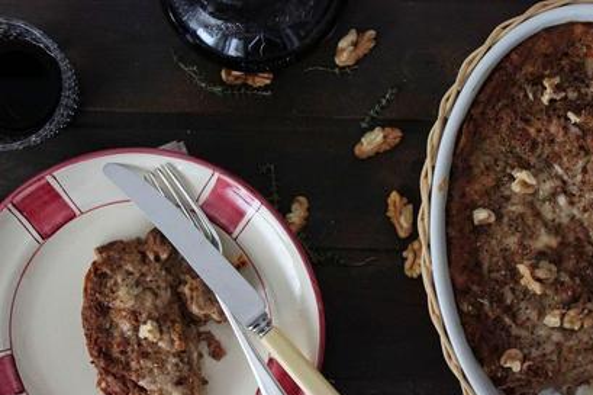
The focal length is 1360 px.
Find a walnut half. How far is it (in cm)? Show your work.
Pixel: (245, 77)
Edge pixels: (221, 76), (271, 80)
Span in the image = √((271 - 221)² + (80 - 76)²) = 50 px
Actual span ≈ 3.6 cm
Distance = focal length · actual span / span in the image = 1360 · 3.6 / 50 = 97.9 cm
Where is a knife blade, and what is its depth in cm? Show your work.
Pixel: (192, 246)
Edge pixels: (112, 163), (261, 318)
Span in the image = √((261 - 112)² + (318 - 163)²) = 215 px
Actual span ≈ 14.3 cm
Distance = focal length · actual span / span in the image = 1360 · 14.3 / 215 = 90.5 cm
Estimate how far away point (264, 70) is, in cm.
94.1
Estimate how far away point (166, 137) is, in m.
0.956
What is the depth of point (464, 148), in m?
0.893
